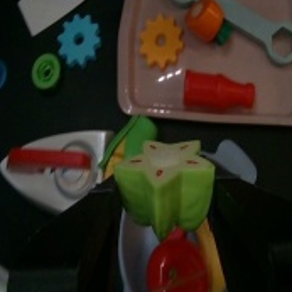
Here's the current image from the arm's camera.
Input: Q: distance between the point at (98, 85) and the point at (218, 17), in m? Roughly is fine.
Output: 0.15 metres
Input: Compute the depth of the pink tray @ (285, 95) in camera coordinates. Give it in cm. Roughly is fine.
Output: 29 centimetres
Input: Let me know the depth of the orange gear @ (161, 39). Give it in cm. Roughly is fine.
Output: 31 centimetres
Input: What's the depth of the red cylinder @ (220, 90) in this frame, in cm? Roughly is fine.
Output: 27 centimetres
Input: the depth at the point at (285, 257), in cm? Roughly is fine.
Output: 7 centimetres
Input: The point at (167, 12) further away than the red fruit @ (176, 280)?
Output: yes
